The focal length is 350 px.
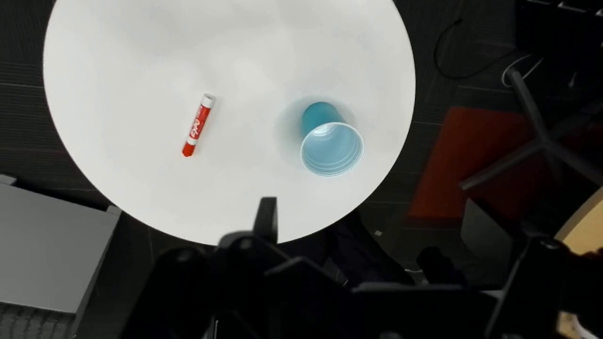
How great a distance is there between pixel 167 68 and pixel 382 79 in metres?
0.354

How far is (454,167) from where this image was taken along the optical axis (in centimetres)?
176.1

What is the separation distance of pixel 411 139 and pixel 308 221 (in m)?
1.028

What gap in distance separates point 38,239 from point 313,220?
1.121 m

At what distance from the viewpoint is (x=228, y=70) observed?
1.809 ft

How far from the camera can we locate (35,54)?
3.816 feet

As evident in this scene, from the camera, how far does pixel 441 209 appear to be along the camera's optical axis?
1.918 metres

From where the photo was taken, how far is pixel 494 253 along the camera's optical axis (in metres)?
0.134

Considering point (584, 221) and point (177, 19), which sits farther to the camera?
point (584, 221)

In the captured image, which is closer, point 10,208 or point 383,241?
point 10,208

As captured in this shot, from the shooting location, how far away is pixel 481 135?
167.4 centimetres

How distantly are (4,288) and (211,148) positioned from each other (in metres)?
0.999

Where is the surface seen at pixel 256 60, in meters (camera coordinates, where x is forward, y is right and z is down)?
(0.548, -0.077, -0.175)

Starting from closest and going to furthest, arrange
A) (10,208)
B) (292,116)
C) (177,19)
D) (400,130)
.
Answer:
(177,19)
(292,116)
(400,130)
(10,208)

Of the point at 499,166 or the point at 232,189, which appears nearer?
the point at 232,189

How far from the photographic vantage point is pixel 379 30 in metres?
0.554

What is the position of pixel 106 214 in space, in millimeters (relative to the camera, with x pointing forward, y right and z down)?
(1489, -855, 192)

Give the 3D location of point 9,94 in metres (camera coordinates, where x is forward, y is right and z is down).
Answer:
(1.219, -1.041, -0.268)

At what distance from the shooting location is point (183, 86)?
0.557 metres

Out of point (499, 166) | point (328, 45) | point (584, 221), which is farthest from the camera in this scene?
point (499, 166)

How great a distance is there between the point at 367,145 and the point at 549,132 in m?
1.336

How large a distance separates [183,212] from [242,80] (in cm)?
30.8

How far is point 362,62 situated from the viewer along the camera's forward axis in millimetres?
577
